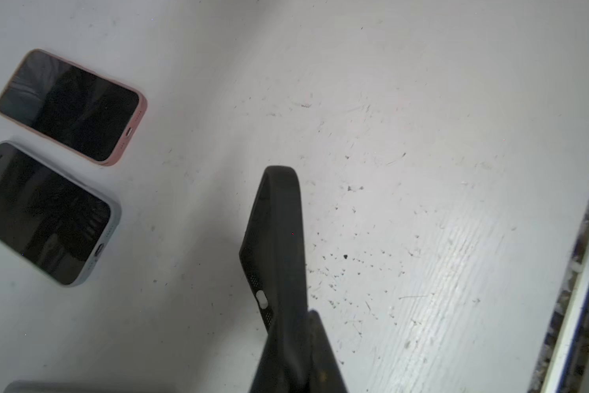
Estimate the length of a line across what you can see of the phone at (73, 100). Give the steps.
Actual size: about 7.1 cm
Opposite edges: (54, 140), (88, 71)
Size in pixels = sqrt((88 - 54)^2 + (140 - 71)^2) = 77 px
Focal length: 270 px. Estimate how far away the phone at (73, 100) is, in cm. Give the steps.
Depth = focal length * actual size / size in pixels = 270 * 7.1 / 77 = 24.9 cm
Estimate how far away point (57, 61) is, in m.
0.272
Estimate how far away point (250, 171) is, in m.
0.234
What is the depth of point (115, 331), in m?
0.215
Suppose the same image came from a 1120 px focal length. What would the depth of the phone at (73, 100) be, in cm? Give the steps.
Depth = focal length * actual size / size in pixels = 1120 * 7.1 / 77 = 103.3 cm
